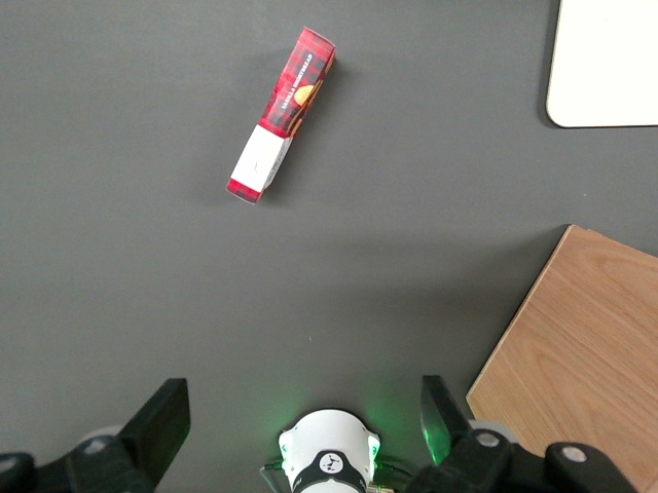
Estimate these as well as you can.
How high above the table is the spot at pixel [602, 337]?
approx. 17.6 cm
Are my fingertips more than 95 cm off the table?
no
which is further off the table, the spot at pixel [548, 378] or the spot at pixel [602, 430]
the spot at pixel [602, 430]
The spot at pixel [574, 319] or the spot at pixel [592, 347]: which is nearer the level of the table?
the spot at pixel [574, 319]
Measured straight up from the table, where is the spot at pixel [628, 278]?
approx. 15.5 cm
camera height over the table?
approx. 59.8 cm
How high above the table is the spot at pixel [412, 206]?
approx. 0.0 cm
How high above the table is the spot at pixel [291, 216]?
approx. 0.0 cm
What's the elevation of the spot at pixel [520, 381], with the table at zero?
approx. 10.4 cm
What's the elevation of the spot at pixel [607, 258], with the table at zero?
approx. 10.9 cm
